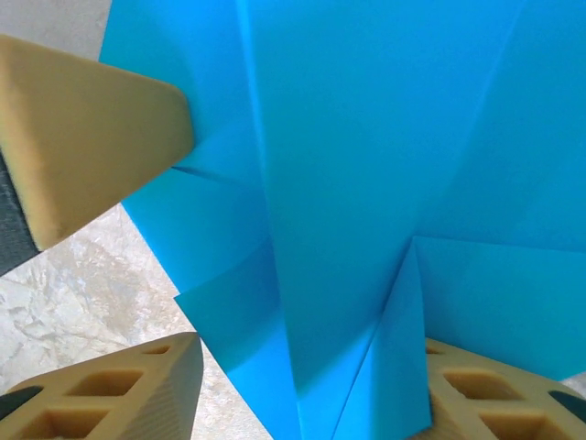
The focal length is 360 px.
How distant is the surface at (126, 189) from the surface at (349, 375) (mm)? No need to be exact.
78 mm
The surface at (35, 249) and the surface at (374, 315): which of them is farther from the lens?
the surface at (374, 315)
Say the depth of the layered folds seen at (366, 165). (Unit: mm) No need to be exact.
79 mm
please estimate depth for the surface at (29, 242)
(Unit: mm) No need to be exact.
60 mm
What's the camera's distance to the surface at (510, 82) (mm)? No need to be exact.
70 mm
